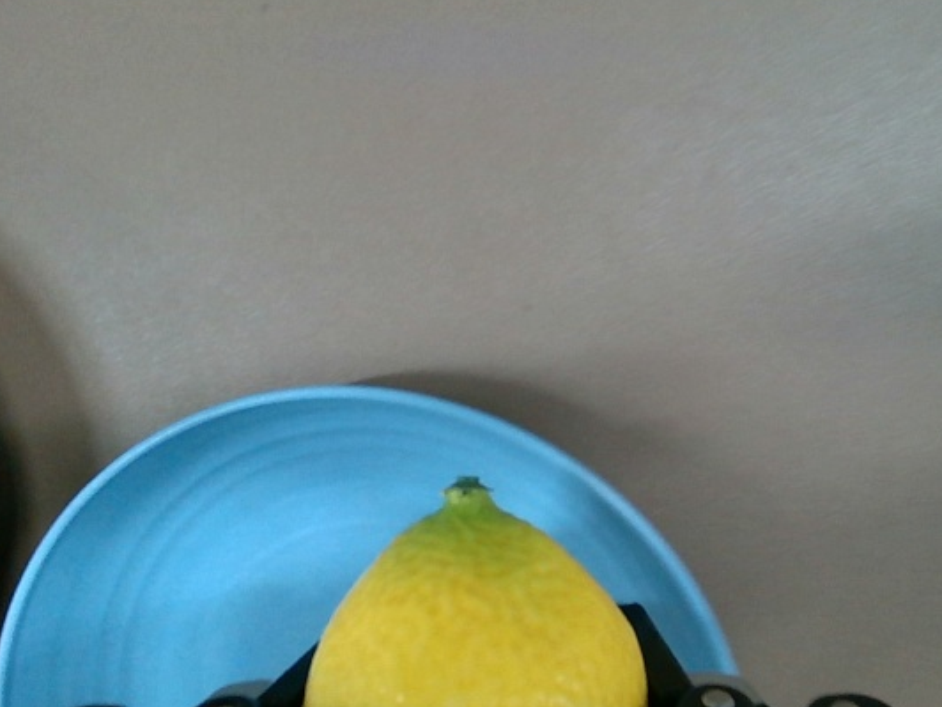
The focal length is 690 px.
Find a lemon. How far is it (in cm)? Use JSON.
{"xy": [477, 670], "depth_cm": 9.7}
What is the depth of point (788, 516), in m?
0.18
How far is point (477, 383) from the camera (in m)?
0.19
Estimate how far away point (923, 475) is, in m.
0.18
